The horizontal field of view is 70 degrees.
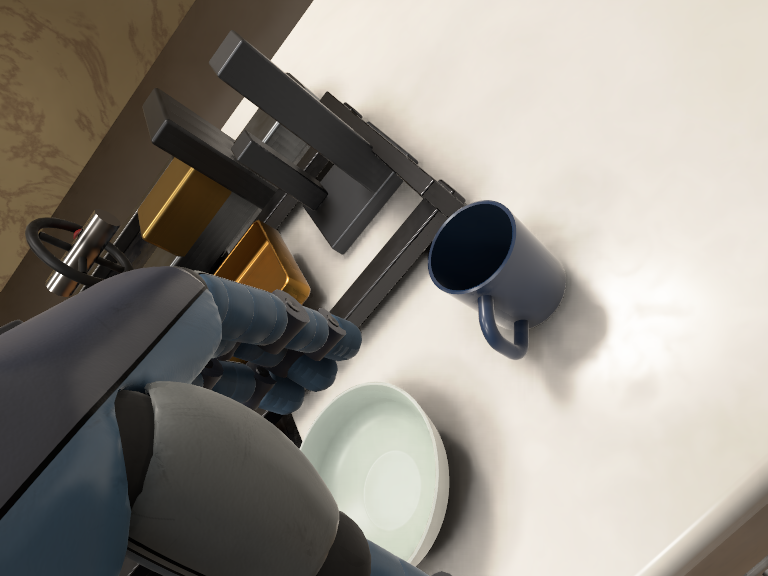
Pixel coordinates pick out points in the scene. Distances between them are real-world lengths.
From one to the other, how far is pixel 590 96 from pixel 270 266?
0.40 m

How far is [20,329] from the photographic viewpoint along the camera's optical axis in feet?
0.26

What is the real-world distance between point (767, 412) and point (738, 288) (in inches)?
3.11

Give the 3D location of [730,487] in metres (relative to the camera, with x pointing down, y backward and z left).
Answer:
(0.112, -0.306, -0.195)

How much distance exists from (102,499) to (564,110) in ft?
1.70

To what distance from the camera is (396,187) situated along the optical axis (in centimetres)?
62.2

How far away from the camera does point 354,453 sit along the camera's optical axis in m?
0.49

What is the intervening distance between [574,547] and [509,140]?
36.3cm

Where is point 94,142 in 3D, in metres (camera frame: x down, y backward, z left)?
(-0.525, -1.962, 1.044)

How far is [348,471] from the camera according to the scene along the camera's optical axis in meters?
0.49

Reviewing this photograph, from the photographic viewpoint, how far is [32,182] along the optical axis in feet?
6.40

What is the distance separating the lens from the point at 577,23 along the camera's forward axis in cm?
53.7

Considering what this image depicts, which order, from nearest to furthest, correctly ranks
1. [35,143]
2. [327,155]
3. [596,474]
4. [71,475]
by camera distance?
[71,475]
[596,474]
[327,155]
[35,143]

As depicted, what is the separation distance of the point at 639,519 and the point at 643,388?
0.08m

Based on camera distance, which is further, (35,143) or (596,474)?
(35,143)

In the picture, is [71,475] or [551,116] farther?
[551,116]

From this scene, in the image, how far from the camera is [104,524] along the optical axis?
0.208 feet

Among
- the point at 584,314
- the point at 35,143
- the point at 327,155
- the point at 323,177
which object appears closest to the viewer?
the point at 584,314

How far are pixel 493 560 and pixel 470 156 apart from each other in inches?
14.77

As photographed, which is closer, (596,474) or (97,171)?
(596,474)

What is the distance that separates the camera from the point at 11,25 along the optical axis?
5.543 feet

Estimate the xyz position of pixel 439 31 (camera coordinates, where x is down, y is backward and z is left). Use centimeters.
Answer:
(-33.0, -70.0, -7.1)

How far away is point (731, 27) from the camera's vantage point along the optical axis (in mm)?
421
